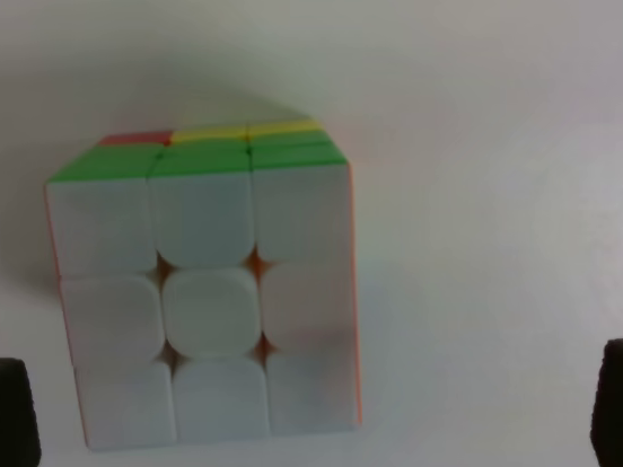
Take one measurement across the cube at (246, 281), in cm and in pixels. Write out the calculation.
Physical size: about 5.5 cm
Endpoints: (61, 296), (354, 273)
Apparent size = sqrt((354 - 61)^2 + (296 - 273)^2) = 294 px
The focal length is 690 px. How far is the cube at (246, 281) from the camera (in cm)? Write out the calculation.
Distance = focal length * physical size / apparent size = 690 * 5.5 / 294 = 12.9 cm
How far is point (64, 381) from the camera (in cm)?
19.2
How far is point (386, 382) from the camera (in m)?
0.199
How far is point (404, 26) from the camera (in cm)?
17.1
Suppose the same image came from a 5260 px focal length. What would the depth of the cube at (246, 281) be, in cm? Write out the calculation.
Distance = focal length * physical size / apparent size = 5260 * 5.5 / 294 = 98.4 cm
